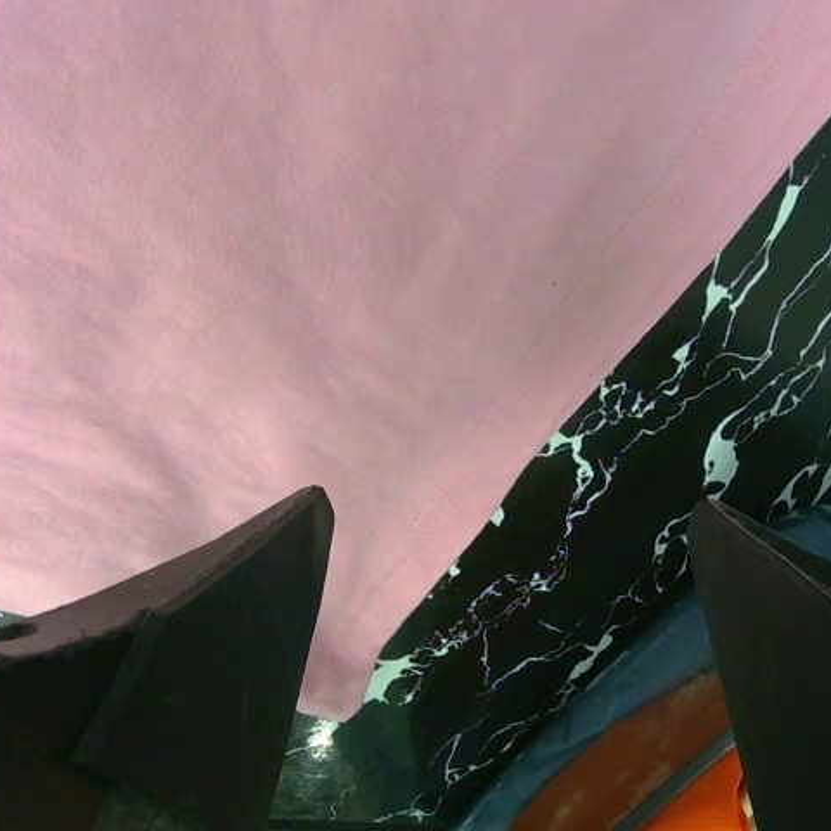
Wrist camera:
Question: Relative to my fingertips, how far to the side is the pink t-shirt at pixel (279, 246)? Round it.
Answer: Left by 0.05 m

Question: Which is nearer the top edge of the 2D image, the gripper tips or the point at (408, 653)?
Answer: The gripper tips

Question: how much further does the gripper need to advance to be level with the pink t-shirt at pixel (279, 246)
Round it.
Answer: 0.05 m

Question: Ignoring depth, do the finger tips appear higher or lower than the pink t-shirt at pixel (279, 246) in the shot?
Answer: Lower

